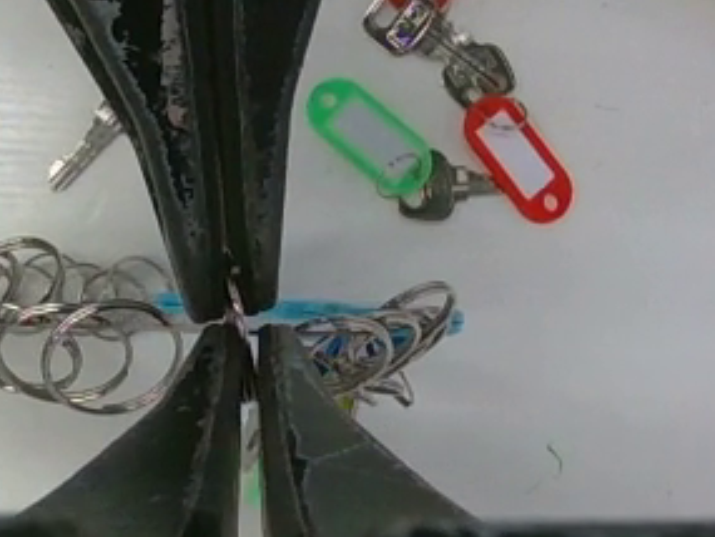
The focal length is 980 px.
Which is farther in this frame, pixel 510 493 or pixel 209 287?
pixel 510 493

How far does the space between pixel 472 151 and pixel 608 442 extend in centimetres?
10.7

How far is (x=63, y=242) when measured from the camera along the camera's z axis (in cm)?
30.2

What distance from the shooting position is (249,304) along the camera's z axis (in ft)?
0.468

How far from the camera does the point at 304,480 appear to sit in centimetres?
8.8

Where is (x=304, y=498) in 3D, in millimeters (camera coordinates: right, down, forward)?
(-5, 19, 83)

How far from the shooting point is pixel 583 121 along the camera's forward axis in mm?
350

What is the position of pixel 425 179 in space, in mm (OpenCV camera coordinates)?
(22, -30, 330)

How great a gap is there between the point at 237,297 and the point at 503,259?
0.206 m

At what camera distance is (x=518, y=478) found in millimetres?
328

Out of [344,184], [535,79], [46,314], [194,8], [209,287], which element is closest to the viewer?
[194,8]

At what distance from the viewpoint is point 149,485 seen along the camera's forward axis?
8.5 cm

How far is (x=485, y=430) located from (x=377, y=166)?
93 millimetres

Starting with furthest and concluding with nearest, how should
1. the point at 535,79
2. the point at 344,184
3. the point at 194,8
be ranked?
the point at 535,79 > the point at 344,184 > the point at 194,8

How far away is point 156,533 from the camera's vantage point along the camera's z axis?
0.072 meters

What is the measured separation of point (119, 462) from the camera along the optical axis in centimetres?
9.1

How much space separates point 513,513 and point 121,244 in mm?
153

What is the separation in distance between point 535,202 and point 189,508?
274 millimetres

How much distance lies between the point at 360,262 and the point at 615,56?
12.2cm

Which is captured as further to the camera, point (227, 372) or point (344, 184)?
point (344, 184)

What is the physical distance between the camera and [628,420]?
1.115ft

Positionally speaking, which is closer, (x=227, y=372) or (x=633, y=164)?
(x=227, y=372)

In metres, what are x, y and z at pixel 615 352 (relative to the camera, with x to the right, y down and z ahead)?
(0.087, 0.028, 0.342)
